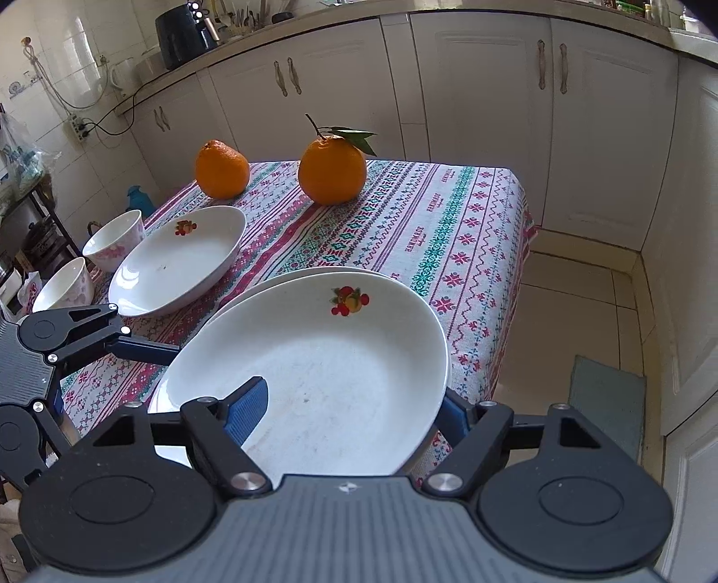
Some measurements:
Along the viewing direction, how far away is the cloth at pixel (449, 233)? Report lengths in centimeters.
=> 29.8cm
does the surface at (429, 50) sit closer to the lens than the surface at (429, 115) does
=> yep
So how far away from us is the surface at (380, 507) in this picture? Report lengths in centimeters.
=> 4.9cm
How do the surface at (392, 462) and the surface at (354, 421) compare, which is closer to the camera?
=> the surface at (392, 462)
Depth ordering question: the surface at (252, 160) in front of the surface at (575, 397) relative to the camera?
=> nope
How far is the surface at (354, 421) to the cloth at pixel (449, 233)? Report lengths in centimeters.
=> 21.5cm
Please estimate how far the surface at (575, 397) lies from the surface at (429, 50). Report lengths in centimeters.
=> 95.7cm
